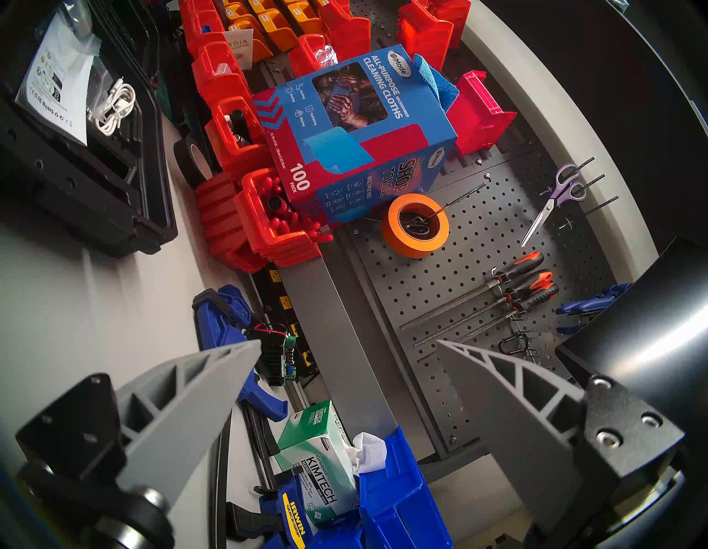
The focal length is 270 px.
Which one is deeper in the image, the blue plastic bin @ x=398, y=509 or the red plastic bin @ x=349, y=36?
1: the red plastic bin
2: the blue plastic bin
1: the red plastic bin
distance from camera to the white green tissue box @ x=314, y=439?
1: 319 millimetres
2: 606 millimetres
1: 319 millimetres
